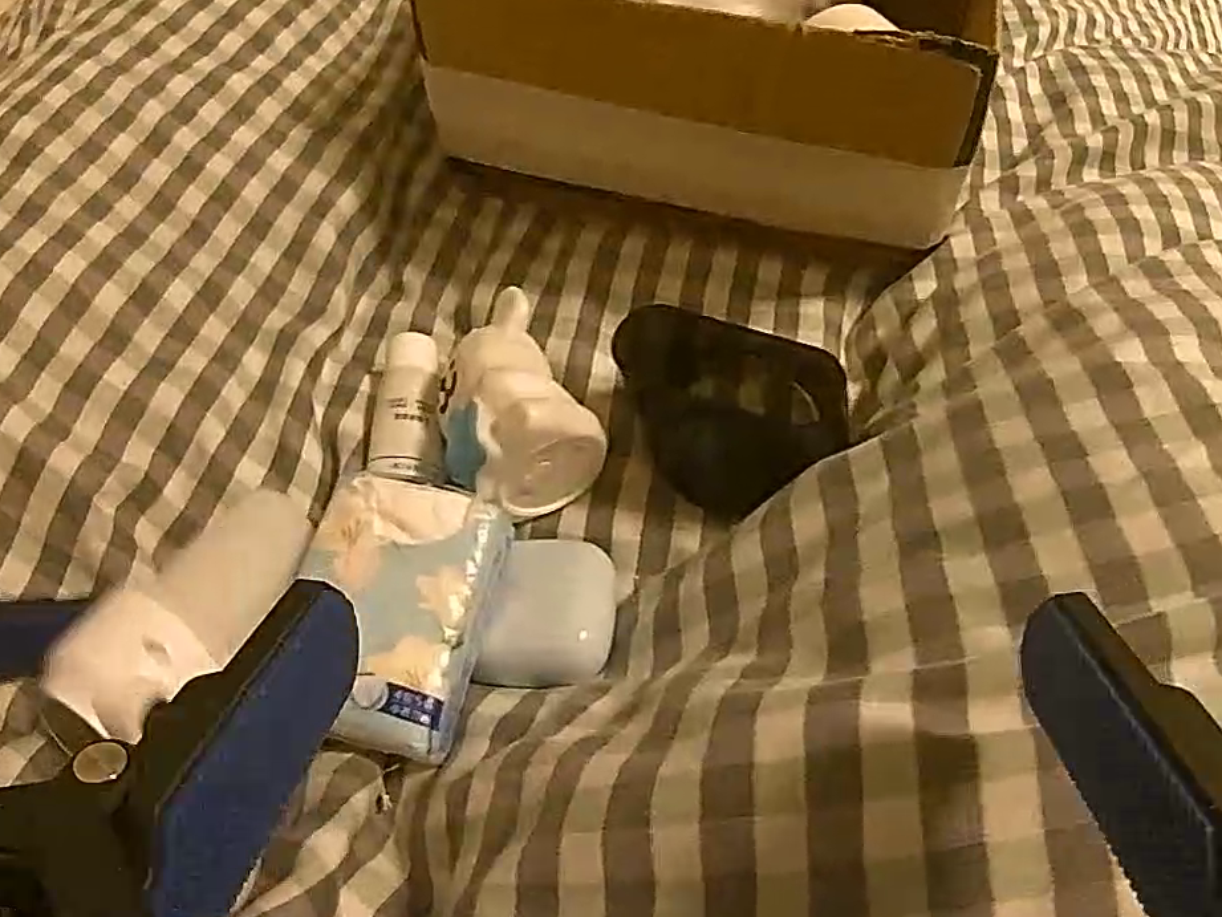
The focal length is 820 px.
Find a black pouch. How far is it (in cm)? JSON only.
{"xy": [735, 417], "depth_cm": 24.2}
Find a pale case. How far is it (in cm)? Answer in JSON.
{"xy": [549, 629], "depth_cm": 21.5}
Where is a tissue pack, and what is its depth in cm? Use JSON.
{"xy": [417, 609], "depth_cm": 19.2}
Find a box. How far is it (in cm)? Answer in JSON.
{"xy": [709, 39], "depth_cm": 25.6}
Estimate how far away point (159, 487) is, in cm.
20.8
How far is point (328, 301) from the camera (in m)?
0.283
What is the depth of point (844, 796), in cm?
12.1
